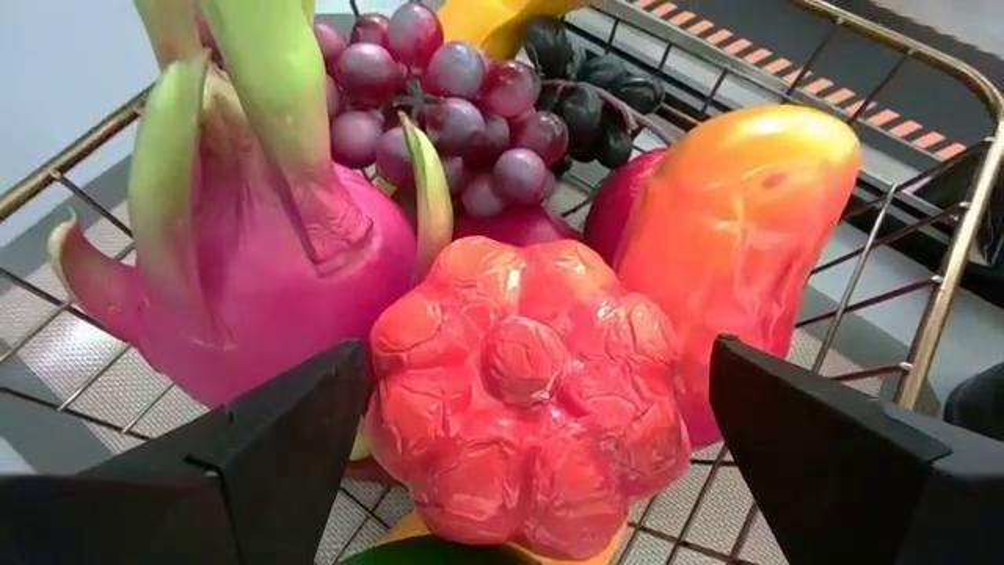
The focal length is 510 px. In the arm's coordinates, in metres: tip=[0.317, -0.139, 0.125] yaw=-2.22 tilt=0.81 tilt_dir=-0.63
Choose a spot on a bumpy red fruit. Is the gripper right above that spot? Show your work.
Bumpy red fruit: at (526, 394)
Going straight down, the gripper lands at: (548, 365)
Gap right in the picture ≈ -0.005 m
Gap up in the picture ≈ -0.007 m
Picture right, in the arm's axes = (cos(yaw), sin(yaw)) = (cos(-2.22), sin(-2.22)) = (-0.605, -0.797)
Picture up, in the arm's axes = (-sin(yaw), cos(yaw)) = (0.797, -0.605)
Move = gap right * picture right + gap up * picture up = -0.005 * (-0.605, -0.797) + (-0.007) * (0.797, -0.605) = (-0.003, 0.008) m
New position = tip + move = (0.317, -0.139) + (-0.003, 0.008) = (0.314, -0.131) m
Length of the move = sqrt((-0.003)^2 + 0.008^2) = 0.009 m
Lined up (within 0.02 m)? 0.009 < 0.02, so yes
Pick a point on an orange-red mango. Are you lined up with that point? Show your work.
Orange-red mango: at (738, 236)
Going straight down, the gripper lands at: (548, 365)
Gap right in the picture ≈ 0.048 m
Gap up in the picture ≈ 0.033 m
Picture right, in the arm's axes = (cos(yaw), sin(yaw)) = (cos(-2.22), sin(-2.22)) = (-0.605, -0.797)
Picture up, in the arm's axes = (-sin(yaw), cos(yaw)) = (0.797, -0.605)
Move = gap right * picture right + gap up * picture up = 0.048 * (-0.605, -0.797) + 0.033 * (0.797, -0.605) = (-0.003, -0.058) m
New position = tip + move = (0.317, -0.139) + (-0.003, -0.058) = (0.314, -0.197) m
Length of the move = sqrt((-0.003)^2 + (-0.058)^2) = 0.058 m
Lined up (within 0.02 m)? 0.058 >= 0.02, so no
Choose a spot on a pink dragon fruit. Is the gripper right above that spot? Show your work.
Pink dragon fruit: at (237, 267)
Going straight down, the gripper lands at: (548, 365)
Gap right in the picture ≈ -0.072 m
Gap up in the picture ≈ 0.024 m
Picture right, in the arm's axes = (cos(yaw), sin(yaw)) = (cos(-2.22), sin(-2.22)) = (-0.605, -0.797)
Picture up, in the arm's axes = (-sin(yaw), cos(yaw)) = (0.797, -0.605)
Move = gap right * picture right + gap up * picture up = -0.072 * (-0.605, -0.797) + 0.024 * (0.797, -0.605) = (0.063, 0.043) m
New position = tip + move = (0.317, -0.139) + (0.063, 0.043) = (0.380, -0.096) m
Length of the move = sqrt(0.063^2 + 0.043^2) = 0.076 m
Lined up (within 0.02 m)? 0.076 >= 0.02, so no
